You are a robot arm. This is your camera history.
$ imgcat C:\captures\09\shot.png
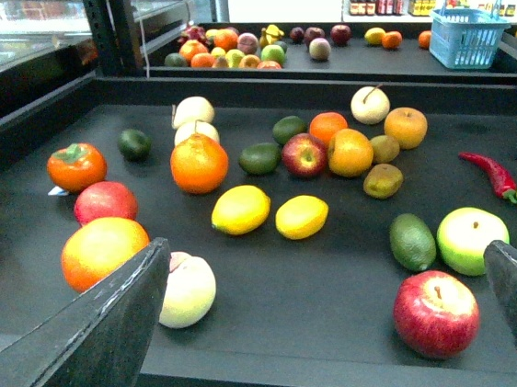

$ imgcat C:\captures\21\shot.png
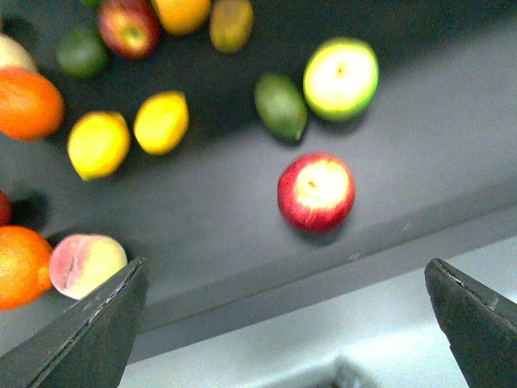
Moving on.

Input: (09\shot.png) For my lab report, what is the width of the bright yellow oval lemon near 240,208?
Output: Something like 89 millimetres.
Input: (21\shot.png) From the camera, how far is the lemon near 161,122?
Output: Approximately 394 millimetres.
